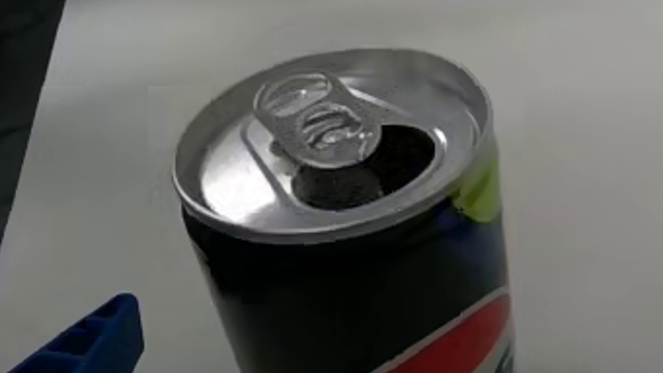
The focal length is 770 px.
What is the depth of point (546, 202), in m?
0.260
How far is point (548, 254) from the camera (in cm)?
23.9
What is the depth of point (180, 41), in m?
0.404
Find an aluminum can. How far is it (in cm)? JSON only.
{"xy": [363, 340], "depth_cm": 11.3}
